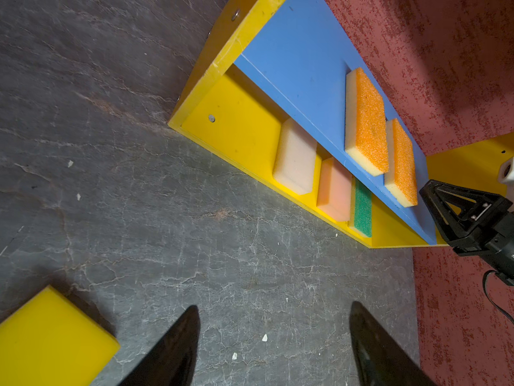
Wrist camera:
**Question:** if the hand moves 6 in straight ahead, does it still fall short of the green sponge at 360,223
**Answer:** yes

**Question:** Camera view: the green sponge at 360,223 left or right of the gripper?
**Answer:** right

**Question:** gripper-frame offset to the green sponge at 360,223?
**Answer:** 7.5 in to the right, 7.3 in down, 13.1 in forward

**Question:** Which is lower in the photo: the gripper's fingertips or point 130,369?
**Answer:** point 130,369

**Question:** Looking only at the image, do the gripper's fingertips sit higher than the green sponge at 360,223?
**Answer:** no

